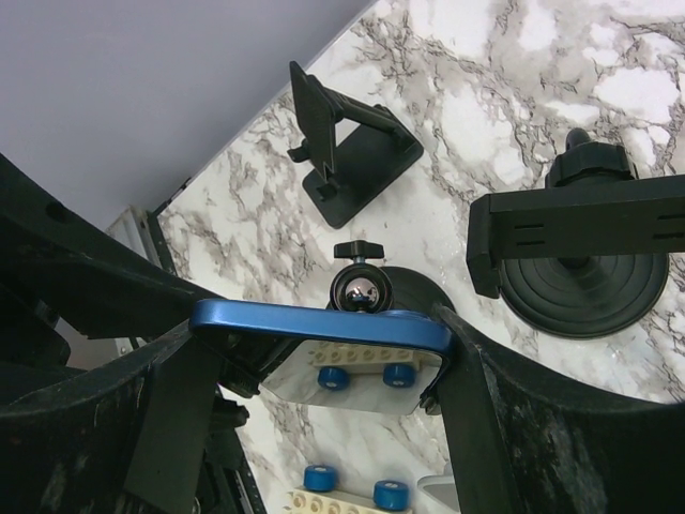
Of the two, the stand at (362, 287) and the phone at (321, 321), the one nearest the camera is the phone.
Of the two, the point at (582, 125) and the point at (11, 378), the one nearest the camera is the point at (11, 378).
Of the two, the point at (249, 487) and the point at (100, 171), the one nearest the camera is the point at (249, 487).
